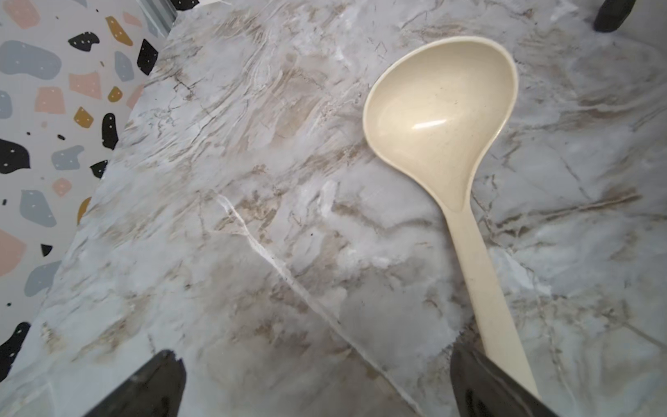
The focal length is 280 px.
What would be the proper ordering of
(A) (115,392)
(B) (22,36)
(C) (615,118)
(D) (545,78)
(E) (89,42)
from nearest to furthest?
(A) (115,392)
(C) (615,118)
(D) (545,78)
(B) (22,36)
(E) (89,42)

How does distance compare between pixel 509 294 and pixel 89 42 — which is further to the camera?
pixel 89 42

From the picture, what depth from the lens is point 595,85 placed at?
21.0cm

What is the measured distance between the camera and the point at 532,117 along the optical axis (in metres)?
0.21

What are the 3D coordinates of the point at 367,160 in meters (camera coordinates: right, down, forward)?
(0.026, -0.035, 0.218)

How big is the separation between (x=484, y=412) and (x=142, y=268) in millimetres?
236

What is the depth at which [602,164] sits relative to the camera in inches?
7.20

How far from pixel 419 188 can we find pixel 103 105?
1.328 feet

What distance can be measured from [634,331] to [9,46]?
0.52 meters

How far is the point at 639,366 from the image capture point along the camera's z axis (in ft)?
0.45

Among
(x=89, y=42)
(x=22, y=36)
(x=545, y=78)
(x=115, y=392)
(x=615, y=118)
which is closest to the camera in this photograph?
(x=115, y=392)

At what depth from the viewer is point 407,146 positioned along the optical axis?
0.21 m

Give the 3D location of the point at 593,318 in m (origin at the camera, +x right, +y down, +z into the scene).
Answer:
(0.131, 0.051, 0.147)

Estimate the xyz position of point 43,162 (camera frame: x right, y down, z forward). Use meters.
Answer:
(-0.307, -0.046, 0.272)

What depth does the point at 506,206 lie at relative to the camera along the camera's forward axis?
18.2 centimetres

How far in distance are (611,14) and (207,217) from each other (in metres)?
0.34

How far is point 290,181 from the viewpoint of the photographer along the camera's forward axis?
0.22 metres

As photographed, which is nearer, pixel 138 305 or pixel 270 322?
pixel 270 322

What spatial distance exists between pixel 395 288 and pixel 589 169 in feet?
0.46

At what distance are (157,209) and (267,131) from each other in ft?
0.39

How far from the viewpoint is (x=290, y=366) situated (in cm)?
16.1

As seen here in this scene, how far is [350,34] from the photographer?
300mm

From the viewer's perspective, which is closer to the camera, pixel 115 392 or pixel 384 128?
pixel 115 392
